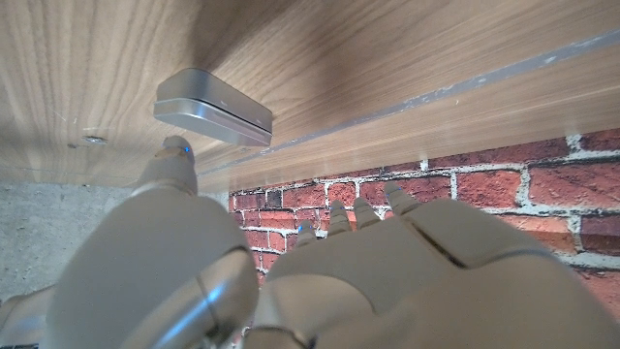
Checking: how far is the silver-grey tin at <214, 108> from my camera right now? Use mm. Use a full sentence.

Looking through the camera, the silver-grey tin at <214, 108> is about 161 millimetres away.

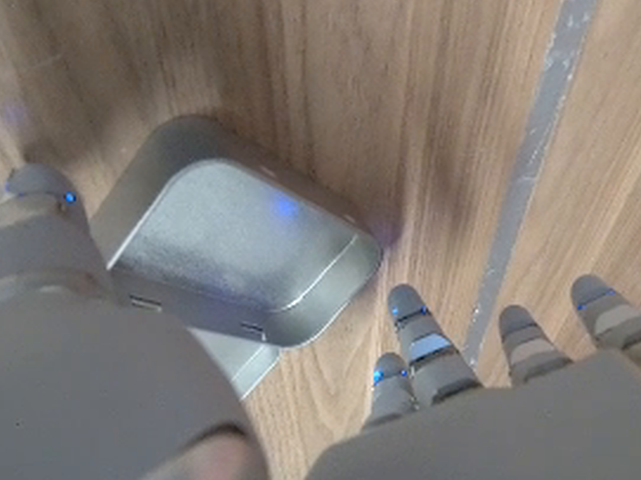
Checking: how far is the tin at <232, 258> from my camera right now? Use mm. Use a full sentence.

Looking through the camera, the tin at <232, 258> is about 200 millimetres away.

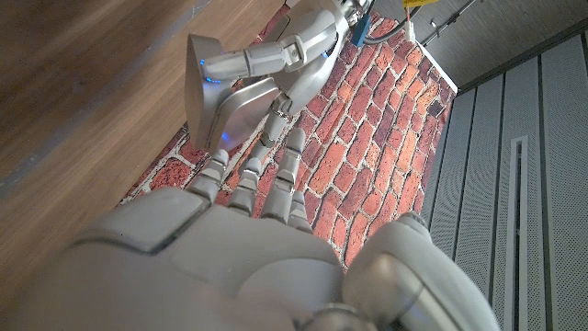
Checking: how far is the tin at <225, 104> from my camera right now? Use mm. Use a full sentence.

Looking through the camera, the tin at <225, 104> is about 157 millimetres away.

